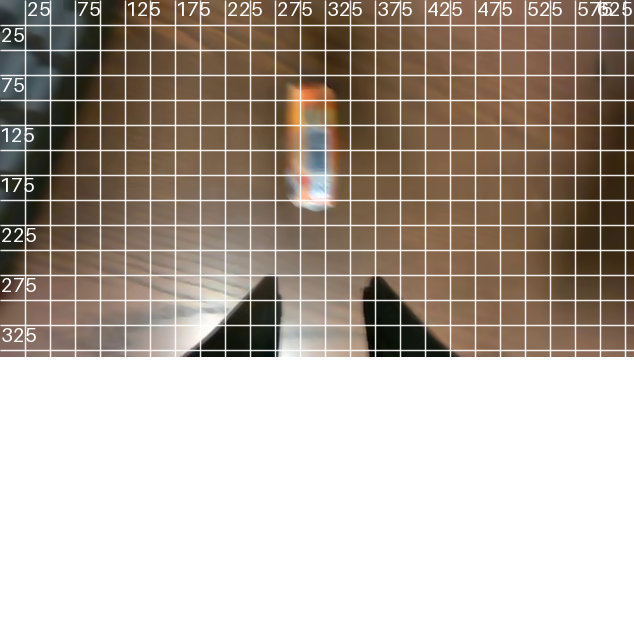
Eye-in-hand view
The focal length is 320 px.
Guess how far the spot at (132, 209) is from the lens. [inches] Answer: roughly 9.2 inches
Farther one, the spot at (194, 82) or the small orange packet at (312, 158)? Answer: the spot at (194, 82)
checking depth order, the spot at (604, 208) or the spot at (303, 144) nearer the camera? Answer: the spot at (303, 144)
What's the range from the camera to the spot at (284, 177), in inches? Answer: roughly 9.8 inches
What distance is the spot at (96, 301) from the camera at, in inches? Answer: roughly 8.8 inches
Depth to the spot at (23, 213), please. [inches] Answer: roughly 8.4 inches
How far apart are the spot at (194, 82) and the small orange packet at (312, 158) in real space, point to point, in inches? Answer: roughly 4.7 inches
